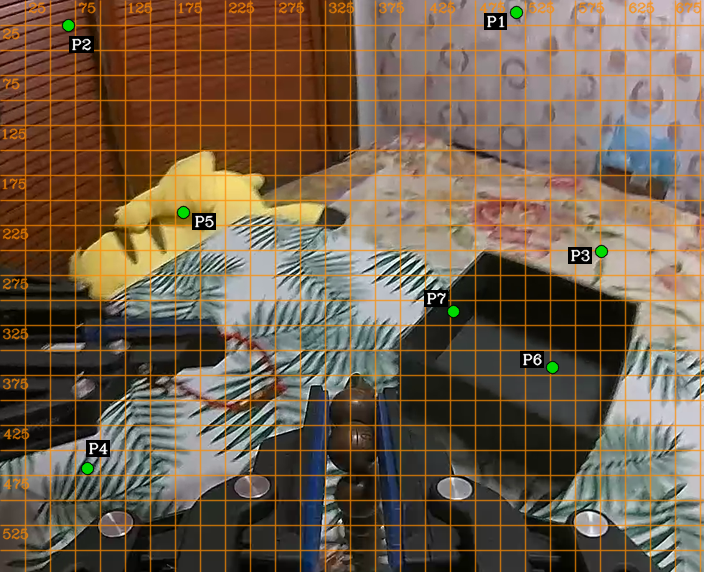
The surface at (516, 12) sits 64.2 inches from the camera.
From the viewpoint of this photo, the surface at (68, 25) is 26.8 inches away.
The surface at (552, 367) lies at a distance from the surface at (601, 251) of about 32.2 inches.
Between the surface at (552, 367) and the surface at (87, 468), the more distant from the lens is the surface at (552, 367).
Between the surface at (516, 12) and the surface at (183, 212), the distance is 69.6 inches.
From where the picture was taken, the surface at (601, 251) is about 37.8 inches away.
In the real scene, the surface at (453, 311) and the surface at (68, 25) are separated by 38.0 inches, point to point.
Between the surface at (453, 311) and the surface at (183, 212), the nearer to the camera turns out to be the surface at (453, 311).
